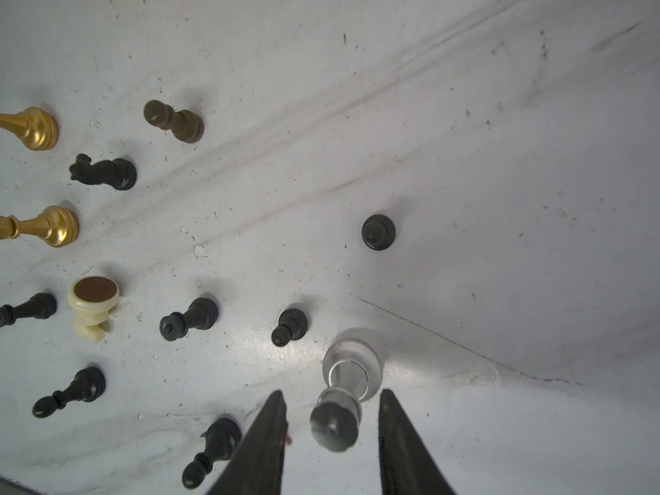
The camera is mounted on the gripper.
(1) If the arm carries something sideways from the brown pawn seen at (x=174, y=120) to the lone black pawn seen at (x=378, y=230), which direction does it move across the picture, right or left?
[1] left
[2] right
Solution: [2]
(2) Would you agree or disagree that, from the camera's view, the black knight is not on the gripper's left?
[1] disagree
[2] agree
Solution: [1]
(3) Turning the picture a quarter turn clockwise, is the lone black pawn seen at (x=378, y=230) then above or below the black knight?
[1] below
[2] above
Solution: [1]
